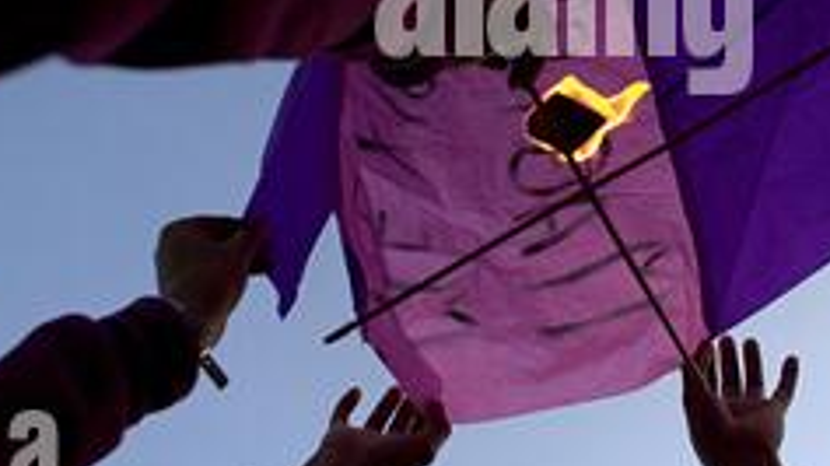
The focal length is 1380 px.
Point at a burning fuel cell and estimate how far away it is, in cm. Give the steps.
Pixel: (579, 117)
Endpoints: (530, 134), (646, 92)
Apparent span = √((646 - 530)² + (134 - 92)²) = 123 px
Actual span ≈ 11.0 cm
Distance from the camera = focal length × actual span / apparent span = 1380 × 11.0 / 123 = 123.4 cm
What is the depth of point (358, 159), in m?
1.447
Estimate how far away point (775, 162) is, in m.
1.320
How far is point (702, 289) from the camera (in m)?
1.397
